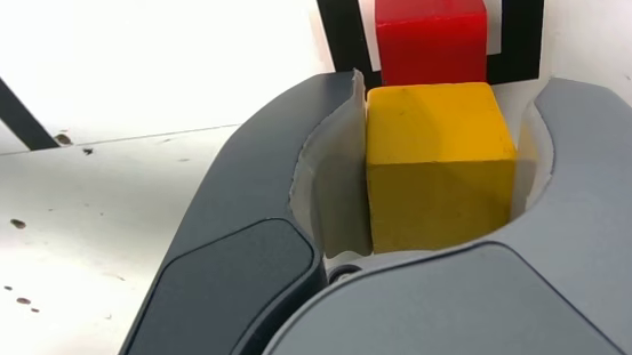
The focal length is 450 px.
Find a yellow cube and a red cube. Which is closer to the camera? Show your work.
Yellow cube: at (438, 164), depth ≈ 11.1 cm
Red cube: at (432, 25), depth ≈ 15.8 cm
Compare the depths: 11.1 < 15.8
Closer: yellow cube
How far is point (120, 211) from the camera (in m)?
0.29
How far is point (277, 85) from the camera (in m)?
0.22
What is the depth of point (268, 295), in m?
0.06
